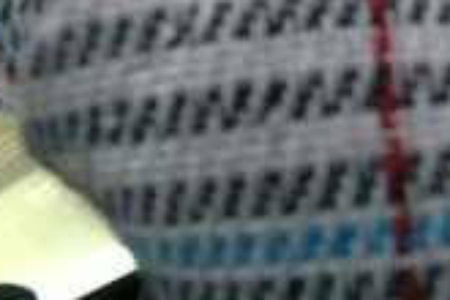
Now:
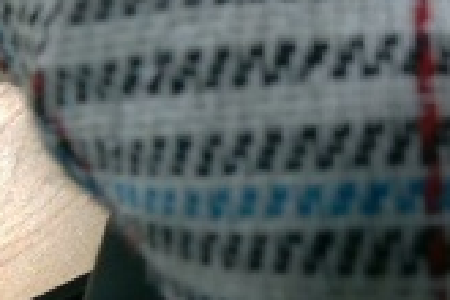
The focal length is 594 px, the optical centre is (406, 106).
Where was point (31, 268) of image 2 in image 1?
hidden
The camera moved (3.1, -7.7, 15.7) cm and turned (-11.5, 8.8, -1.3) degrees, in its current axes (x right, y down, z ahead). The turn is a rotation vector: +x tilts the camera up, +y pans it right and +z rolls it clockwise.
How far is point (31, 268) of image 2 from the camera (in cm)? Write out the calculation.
Match in image 1: hidden, so can't triangulate
Depth ≈ 13.8 cm
